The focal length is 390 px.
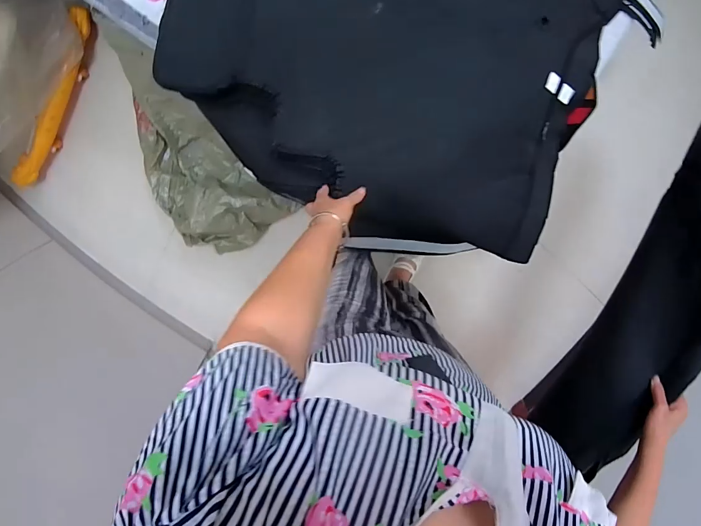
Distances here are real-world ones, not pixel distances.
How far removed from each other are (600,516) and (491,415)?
141 millimetres

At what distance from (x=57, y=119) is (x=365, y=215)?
1220 mm

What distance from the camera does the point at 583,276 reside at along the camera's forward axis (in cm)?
140.3

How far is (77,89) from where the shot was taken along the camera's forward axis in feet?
3.423

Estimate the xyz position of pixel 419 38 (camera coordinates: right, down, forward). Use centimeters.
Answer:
(11.3, -37.2, 55.2)

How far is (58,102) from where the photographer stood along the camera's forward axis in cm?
97.3

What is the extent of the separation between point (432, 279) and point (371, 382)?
3.534 ft

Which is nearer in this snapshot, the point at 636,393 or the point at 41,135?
the point at 636,393

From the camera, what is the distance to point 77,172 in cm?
120.6

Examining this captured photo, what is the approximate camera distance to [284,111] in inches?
25.25

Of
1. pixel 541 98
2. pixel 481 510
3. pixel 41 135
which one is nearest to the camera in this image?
pixel 481 510

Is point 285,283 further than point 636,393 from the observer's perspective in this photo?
No

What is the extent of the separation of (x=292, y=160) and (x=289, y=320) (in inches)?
15.69

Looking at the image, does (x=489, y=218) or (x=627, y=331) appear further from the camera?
(x=489, y=218)

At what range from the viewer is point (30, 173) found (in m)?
1.096

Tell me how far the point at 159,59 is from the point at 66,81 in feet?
2.667

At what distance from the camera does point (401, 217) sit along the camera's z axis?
0.660 meters

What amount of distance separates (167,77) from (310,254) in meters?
0.432

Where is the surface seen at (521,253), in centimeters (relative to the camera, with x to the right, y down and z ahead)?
(36.8, -2.0, 77.3)

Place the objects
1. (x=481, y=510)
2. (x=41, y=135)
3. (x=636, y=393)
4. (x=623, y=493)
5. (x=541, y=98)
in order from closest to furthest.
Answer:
(x=481, y=510) < (x=623, y=493) < (x=636, y=393) < (x=541, y=98) < (x=41, y=135)

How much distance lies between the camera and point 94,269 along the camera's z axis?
134.0 centimetres

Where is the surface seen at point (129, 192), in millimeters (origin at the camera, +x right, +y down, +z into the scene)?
(-789, -244, 1189)

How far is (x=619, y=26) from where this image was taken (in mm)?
586
